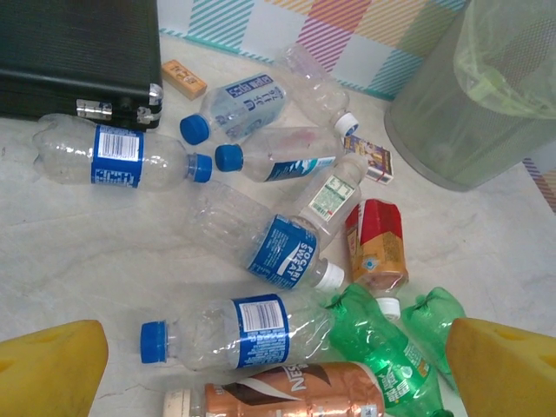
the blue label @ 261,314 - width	1.6 inches
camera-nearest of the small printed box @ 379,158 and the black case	The black case
